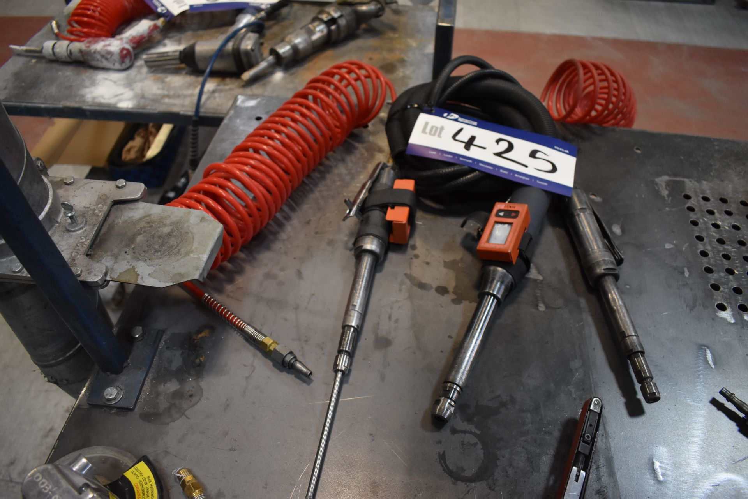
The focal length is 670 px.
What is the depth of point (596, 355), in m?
0.76
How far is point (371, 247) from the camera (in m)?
0.82
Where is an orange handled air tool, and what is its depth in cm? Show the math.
Position in the image: (496, 278)
Edge pixels: (440, 422), (527, 188)
Size in the image = √((527 − 440)² + (422 − 188)²) = 250 px
Physical size ≈ 29.5 cm
Distance = focal length × physical size / size in the image = 670 × 29.5 / 250 = 79.1 cm
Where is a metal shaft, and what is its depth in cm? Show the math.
Position in the image: (607, 286)
Edge pixels: (571, 194), (654, 402)
Size in the image = √((654 − 571)² + (402 − 194)²) = 224 px
Physical size ≈ 26.7 cm
Distance = focal length × physical size / size in the image = 670 × 26.7 / 224 = 79.9 cm
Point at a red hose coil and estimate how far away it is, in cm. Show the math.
Position in the image: (286, 150)
Edge pixels: (212, 267), (373, 67)
Size in the image = √((373 − 212)² + (267 − 67)²) = 257 px
Physical size ≈ 33.5 cm
Distance = focal length × physical size / size in the image = 670 × 33.5 / 257 = 87.3 cm
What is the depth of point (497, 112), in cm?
94.9
